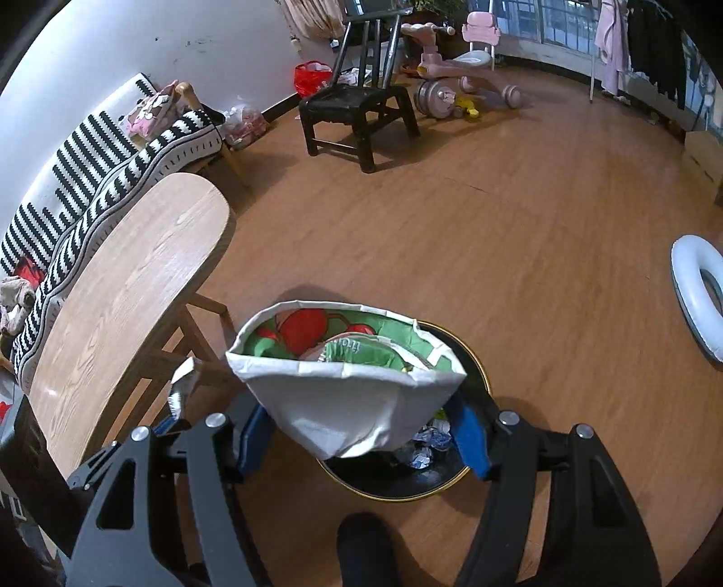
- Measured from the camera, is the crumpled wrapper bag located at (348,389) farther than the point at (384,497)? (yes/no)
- no
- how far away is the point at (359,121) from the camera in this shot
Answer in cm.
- It's 87.1 cm away.
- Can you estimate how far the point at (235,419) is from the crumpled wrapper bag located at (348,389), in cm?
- roughly 4.0 cm
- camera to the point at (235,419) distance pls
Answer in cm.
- Roughly 7.7 cm from the viewpoint.
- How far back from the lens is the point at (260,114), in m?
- Around 1.582 m.
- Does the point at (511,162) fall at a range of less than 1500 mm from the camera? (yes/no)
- yes
